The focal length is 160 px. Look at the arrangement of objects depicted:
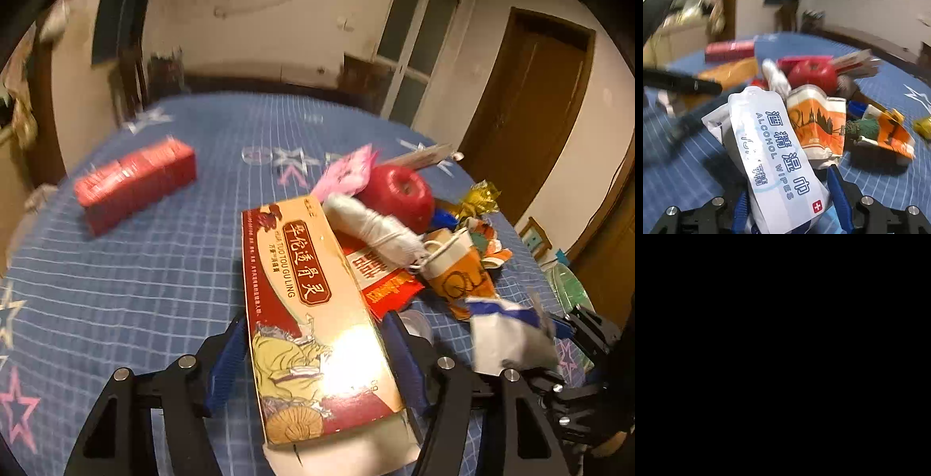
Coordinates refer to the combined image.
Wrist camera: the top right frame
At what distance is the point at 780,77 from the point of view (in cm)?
22.2

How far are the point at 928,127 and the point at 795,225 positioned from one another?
281mm

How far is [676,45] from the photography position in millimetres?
1155

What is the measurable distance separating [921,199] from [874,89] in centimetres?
26.7

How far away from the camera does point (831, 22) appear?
198.7cm

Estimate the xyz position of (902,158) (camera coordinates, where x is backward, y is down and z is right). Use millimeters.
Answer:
(-159, 47, 142)

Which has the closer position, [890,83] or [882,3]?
[890,83]

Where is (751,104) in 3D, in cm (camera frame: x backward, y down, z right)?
(-10.9, -0.9, -2.4)

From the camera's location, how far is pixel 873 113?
192mm

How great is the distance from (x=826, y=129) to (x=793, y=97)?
50mm

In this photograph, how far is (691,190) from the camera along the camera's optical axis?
13.1 centimetres

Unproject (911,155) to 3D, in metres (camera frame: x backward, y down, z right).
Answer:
(-0.159, 0.045, 0.158)

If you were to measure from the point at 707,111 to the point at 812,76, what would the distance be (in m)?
0.162

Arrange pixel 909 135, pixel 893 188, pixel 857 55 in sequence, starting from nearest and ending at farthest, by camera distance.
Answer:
pixel 893 188 < pixel 909 135 < pixel 857 55

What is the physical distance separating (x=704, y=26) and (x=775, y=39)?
1.180 meters

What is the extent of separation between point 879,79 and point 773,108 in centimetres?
40.3

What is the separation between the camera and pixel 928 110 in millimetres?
310

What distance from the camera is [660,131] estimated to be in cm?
18.8

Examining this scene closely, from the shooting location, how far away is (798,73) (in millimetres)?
230

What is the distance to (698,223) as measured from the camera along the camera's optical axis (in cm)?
5.2

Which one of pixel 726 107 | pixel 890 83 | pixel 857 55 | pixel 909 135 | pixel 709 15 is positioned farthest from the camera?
pixel 709 15

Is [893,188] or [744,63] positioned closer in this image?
[893,188]

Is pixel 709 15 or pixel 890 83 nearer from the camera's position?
pixel 890 83
